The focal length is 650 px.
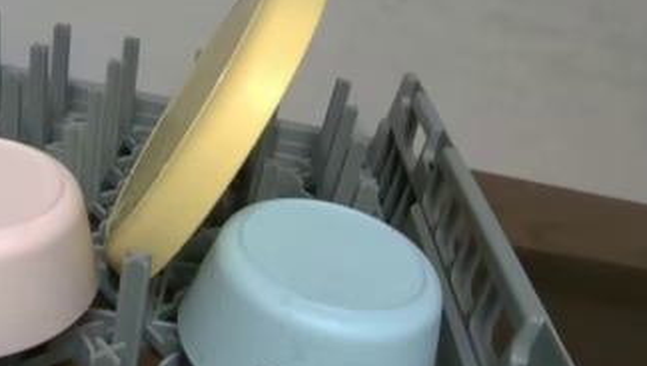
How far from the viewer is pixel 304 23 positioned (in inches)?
10.45

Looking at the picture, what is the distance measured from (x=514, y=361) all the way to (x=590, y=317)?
0.226 meters

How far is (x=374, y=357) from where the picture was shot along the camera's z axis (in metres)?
0.242

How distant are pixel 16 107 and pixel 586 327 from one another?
0.430 meters

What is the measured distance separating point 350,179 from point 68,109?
26.0 centimetres

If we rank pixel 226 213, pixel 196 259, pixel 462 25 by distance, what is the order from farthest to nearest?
pixel 462 25 > pixel 226 213 > pixel 196 259

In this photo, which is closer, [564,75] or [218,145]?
[218,145]

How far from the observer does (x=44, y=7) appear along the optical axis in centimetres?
55.5

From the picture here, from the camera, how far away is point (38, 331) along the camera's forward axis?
0.804 ft

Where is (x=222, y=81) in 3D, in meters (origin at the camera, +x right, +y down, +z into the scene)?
(-0.040, -0.040, 0.255)

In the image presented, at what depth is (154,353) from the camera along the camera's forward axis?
31.4cm

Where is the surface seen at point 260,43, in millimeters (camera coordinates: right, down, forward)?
(-25, -54, 257)

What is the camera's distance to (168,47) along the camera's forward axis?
0.579 metres

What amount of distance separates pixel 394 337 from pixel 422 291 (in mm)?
30

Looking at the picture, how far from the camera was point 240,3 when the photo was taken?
1.148 feet

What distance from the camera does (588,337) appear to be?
44.6 cm

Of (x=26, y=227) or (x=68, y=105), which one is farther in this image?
(x=68, y=105)

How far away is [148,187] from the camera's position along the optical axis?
271 millimetres

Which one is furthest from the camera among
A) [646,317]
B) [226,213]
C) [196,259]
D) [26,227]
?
[646,317]

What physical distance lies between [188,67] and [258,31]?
13.55 inches

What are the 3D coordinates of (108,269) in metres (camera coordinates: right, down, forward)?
(-0.120, 0.048, 0.346)

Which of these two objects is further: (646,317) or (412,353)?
(646,317)

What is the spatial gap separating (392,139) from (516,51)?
15.7 cm
